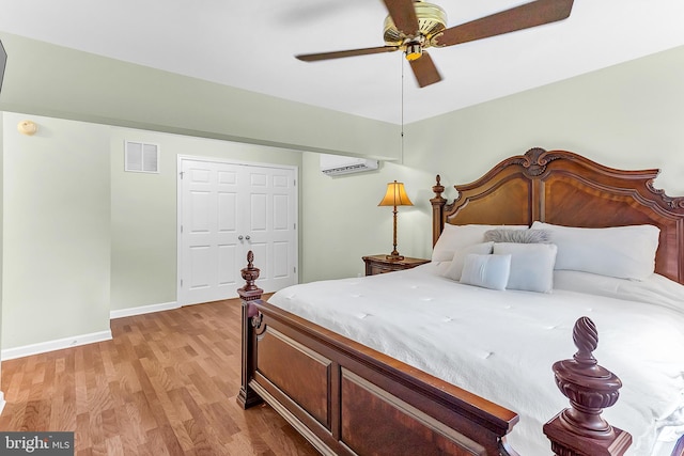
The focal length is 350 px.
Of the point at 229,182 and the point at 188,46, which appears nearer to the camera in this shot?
the point at 188,46

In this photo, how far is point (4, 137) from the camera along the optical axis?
3051 mm

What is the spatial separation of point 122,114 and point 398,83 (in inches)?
85.9

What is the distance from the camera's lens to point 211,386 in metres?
2.59

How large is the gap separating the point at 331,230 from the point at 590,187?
3.43 metres

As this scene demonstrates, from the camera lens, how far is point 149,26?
2070 millimetres

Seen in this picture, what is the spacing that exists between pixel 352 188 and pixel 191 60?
2.86 meters

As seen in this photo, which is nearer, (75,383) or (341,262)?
(75,383)

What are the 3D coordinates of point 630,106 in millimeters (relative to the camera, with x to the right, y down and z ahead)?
(2147, -908, 2578)

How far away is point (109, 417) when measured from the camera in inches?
85.5

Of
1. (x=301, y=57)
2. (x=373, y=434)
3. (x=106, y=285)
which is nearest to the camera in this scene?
(x=373, y=434)

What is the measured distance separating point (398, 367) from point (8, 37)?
2955 mm

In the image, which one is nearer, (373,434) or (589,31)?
(373,434)

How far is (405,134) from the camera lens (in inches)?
167

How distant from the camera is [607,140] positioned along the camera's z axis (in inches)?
105

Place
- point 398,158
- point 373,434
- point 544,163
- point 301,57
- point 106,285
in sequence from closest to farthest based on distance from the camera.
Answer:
point 373,434 < point 301,57 < point 544,163 < point 106,285 < point 398,158

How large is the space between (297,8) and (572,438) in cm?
214

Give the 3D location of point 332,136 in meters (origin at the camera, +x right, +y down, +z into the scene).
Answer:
(-0.10, -0.98, 3.70)

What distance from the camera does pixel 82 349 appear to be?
328 cm

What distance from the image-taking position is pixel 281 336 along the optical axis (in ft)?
6.64

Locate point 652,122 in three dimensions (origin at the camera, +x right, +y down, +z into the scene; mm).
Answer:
(2221, -757, 2475)

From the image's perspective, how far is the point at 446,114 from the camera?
150 inches

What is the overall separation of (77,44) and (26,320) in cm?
252
